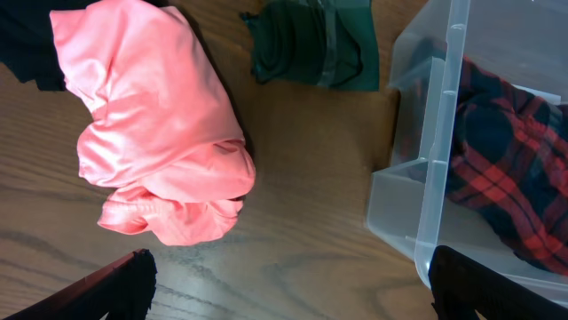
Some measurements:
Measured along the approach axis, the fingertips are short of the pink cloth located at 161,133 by 16 cm.
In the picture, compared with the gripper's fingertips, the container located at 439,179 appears higher.
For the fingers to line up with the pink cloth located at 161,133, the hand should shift 11 cm to the left.
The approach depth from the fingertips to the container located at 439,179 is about 10 cm.
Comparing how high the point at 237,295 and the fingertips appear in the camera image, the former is lower.
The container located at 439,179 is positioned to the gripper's right.
